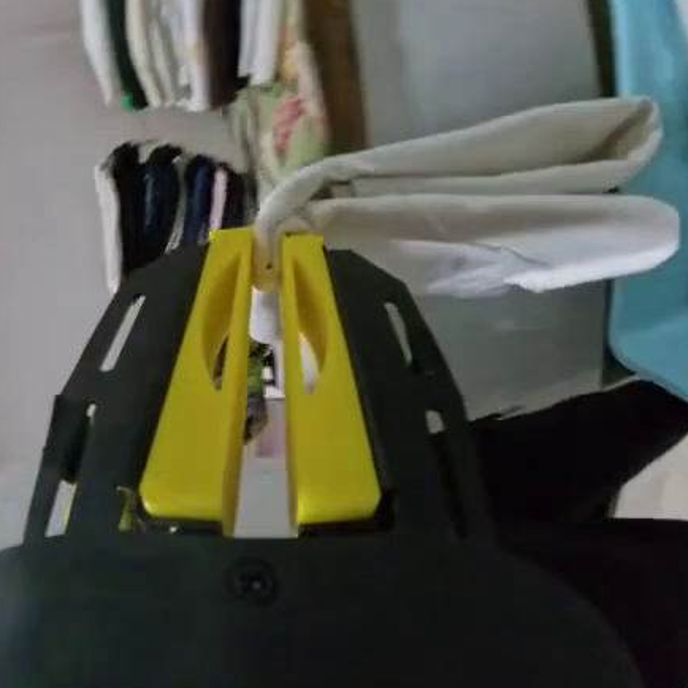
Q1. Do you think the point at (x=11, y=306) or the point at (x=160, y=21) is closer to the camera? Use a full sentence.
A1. Measured from the camera, the closer of the point at (x=11, y=306) and the point at (x=160, y=21) is the point at (x=160, y=21).

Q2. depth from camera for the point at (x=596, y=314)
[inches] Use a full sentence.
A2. The z-distance from the camera to the point at (x=596, y=314) is 30.3 in.

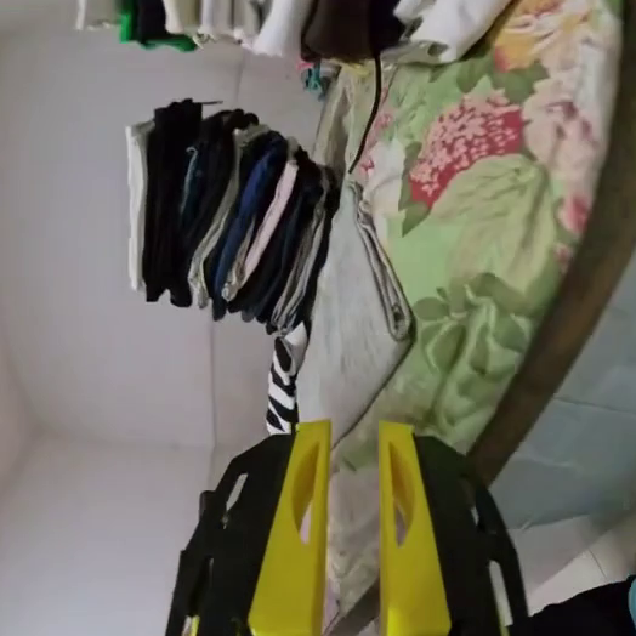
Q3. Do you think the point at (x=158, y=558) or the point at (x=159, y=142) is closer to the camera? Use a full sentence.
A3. Measured from the camera, the closer of the point at (x=158, y=558) and the point at (x=159, y=142) is the point at (x=159, y=142).

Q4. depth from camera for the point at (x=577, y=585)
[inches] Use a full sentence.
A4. The z-distance from the camera to the point at (x=577, y=585) is 17.0 in.

